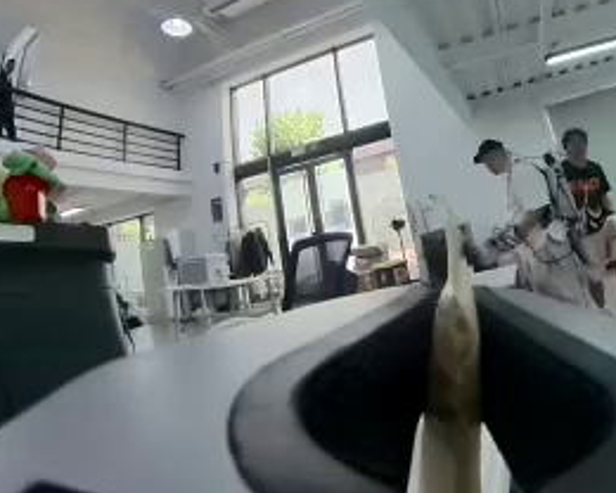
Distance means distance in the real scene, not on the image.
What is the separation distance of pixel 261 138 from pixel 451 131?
11.944 ft

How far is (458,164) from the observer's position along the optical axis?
4758 millimetres

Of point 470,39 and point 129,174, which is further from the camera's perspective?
point 129,174

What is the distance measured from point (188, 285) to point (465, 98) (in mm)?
4112

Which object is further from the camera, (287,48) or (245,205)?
(245,205)

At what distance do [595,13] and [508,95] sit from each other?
210.8 centimetres

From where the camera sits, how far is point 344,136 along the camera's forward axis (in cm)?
579.2

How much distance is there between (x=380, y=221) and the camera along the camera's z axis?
5587mm

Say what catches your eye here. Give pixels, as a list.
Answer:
- thin tan card (456, 463)

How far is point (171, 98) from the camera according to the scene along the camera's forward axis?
7348 millimetres

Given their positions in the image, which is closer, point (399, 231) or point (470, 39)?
point (470, 39)

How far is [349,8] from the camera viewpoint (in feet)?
16.288

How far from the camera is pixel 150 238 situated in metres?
7.795

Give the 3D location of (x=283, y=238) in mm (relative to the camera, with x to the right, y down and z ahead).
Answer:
(-439, -142, 6743)

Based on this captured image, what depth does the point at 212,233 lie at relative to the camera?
291.77 inches

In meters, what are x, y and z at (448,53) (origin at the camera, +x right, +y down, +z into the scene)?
(1.313, -1.864, 2.958)

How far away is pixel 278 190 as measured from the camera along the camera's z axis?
6.669m

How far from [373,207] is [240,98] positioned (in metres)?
3.649
